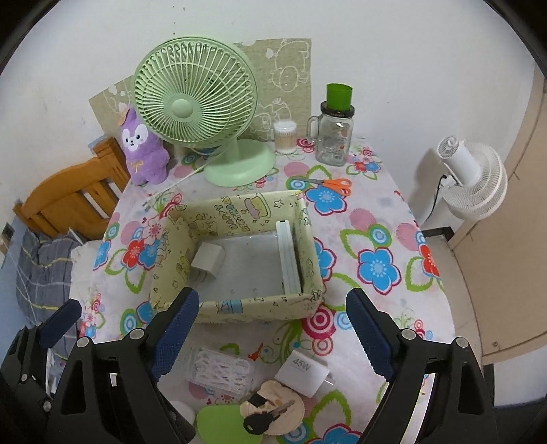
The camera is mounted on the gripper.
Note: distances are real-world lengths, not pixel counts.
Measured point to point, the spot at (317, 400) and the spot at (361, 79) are 666 mm apart.
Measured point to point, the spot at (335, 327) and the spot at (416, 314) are 137 mm apart.
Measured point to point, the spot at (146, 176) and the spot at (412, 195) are 994 mm apart.
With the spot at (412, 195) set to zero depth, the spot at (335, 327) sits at -501 mm.
